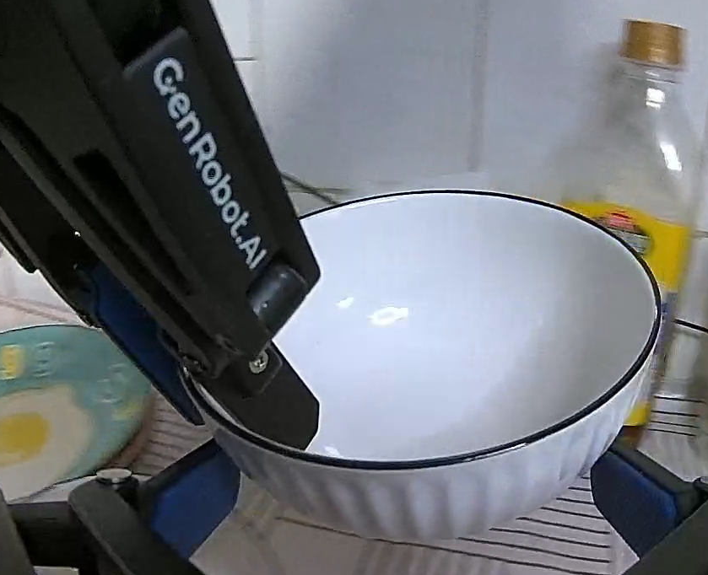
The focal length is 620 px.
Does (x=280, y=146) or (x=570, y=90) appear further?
(x=280, y=146)

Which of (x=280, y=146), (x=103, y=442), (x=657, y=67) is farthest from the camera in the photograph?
(x=280, y=146)

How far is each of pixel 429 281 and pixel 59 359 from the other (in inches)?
13.14

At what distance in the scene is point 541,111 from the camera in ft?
1.215

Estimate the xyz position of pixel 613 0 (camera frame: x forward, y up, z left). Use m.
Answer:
(0.328, 0.175, -0.153)

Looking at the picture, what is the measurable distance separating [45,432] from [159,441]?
0.079 metres

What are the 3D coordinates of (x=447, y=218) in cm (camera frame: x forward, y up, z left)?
(17.3, 1.9, -2.6)

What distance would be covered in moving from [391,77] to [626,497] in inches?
13.12

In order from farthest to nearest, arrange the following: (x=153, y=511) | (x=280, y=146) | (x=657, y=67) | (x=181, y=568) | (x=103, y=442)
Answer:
(x=280, y=146) > (x=103, y=442) > (x=657, y=67) > (x=153, y=511) > (x=181, y=568)

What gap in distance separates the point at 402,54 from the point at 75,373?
0.304 metres

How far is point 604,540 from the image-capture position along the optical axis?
303 mm

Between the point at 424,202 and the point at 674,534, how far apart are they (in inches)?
4.77

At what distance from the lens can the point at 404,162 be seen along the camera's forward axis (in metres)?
0.407

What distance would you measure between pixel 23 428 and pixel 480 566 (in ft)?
0.982

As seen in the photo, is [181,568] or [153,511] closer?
[181,568]

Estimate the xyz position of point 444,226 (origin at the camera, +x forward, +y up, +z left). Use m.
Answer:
(0.173, 0.017, -0.025)

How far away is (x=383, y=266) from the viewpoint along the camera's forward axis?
17.5cm

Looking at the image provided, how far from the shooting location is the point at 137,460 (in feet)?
1.195

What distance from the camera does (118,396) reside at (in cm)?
38.1

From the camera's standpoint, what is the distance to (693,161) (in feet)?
0.984

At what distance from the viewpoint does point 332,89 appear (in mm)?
400

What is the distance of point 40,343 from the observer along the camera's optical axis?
41.4cm

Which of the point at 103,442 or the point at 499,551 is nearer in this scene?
the point at 499,551
